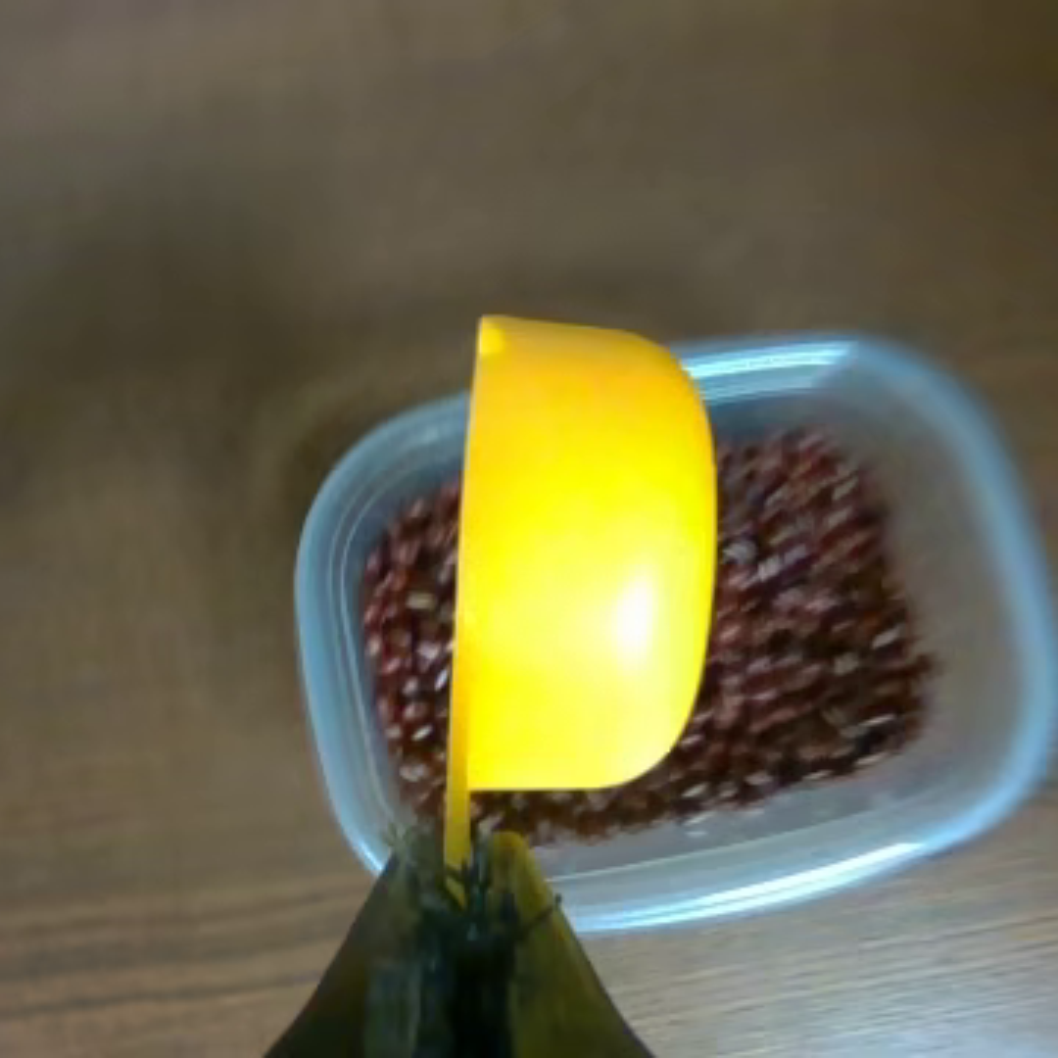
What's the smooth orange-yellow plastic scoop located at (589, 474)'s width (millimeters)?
I'd put it at 28 millimeters.
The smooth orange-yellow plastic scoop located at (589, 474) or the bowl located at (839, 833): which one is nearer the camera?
The smooth orange-yellow plastic scoop, it seems.
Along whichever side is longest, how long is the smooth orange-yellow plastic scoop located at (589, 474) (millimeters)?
around 52 millimeters
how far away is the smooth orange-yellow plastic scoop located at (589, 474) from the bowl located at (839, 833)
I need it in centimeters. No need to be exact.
About 14 centimeters apart.
